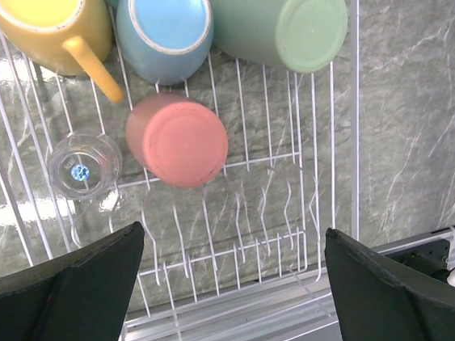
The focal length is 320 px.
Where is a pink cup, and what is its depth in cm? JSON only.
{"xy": [176, 136], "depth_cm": 21.8}
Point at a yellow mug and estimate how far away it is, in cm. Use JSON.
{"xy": [65, 35], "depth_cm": 20.8}
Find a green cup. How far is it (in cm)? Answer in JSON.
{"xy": [298, 35], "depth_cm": 22.3}
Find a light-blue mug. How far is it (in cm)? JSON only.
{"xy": [165, 35], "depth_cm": 22.3}
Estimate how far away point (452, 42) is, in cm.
47.9
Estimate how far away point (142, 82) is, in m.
0.338
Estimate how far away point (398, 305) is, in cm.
7.8
